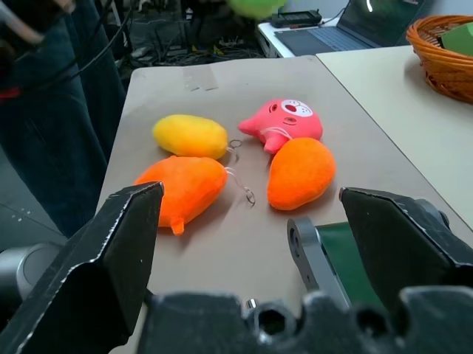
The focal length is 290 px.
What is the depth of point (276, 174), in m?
0.314
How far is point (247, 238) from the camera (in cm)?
28.6
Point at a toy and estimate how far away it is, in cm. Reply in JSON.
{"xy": [281, 121], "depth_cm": 36.7}
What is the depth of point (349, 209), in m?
0.099
